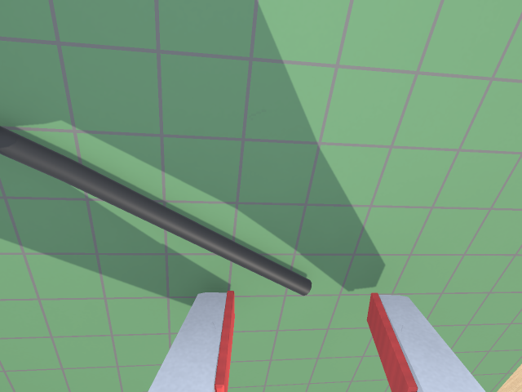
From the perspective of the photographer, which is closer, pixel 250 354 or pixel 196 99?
pixel 196 99

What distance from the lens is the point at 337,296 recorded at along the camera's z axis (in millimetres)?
98

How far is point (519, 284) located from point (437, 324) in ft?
0.08

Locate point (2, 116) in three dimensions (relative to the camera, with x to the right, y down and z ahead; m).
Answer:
(-0.041, -0.013, 0.062)

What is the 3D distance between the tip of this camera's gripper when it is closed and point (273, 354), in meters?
0.03

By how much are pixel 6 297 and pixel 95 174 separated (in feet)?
0.14

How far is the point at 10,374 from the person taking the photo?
102mm

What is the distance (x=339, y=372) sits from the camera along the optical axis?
0.12 metres

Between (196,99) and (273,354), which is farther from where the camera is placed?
(273,354)

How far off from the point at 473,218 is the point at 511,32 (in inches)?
1.59

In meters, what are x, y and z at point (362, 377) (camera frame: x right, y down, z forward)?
(0.033, 0.058, 0.124)

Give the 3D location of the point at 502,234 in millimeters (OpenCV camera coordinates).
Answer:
(57, 9, 91)

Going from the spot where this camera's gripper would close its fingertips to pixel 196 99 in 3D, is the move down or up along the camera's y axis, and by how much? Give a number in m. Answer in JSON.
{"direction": "up", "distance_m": 0.042}

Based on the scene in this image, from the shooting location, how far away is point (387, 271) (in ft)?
0.31

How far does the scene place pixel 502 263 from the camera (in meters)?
0.10

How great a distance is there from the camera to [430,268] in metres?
0.10

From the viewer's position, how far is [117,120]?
6.4 cm

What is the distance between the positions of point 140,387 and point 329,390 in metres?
0.06

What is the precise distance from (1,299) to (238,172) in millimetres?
61

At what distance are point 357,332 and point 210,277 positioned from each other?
4.8 cm

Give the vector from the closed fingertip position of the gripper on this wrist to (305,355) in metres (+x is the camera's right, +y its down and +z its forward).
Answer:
(0.003, 0.021, 0.021)

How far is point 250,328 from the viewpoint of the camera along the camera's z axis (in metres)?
0.10

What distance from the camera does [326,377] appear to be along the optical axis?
12.1 centimetres
